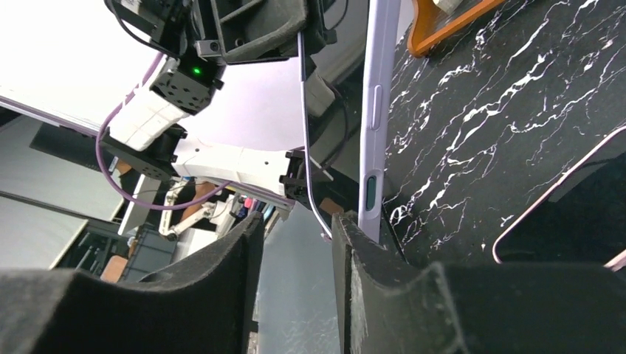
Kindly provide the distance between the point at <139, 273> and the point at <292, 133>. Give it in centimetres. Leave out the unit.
209
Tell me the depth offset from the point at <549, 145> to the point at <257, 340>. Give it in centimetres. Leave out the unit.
49
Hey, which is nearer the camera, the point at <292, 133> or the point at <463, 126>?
point at <463, 126>
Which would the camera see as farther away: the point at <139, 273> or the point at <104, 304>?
point at <139, 273>
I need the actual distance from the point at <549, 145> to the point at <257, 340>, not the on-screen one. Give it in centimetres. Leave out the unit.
75
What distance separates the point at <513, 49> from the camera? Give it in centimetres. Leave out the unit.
39
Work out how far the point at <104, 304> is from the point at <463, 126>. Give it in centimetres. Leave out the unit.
45
